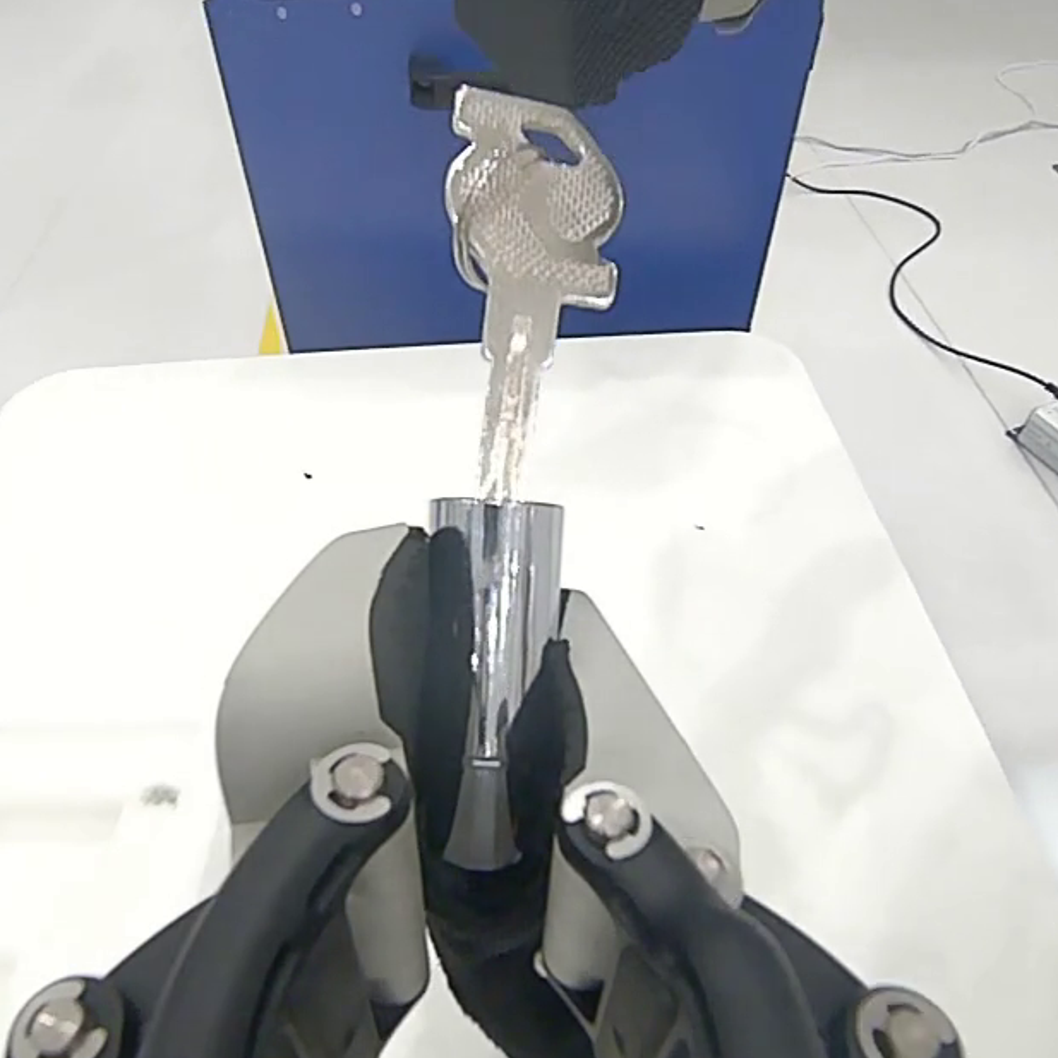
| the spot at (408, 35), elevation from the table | 19.3 cm |
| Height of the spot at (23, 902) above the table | 2.8 cm |
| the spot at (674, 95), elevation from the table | 15.3 cm |
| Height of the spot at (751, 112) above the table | 14.0 cm |
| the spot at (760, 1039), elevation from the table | 28.5 cm |
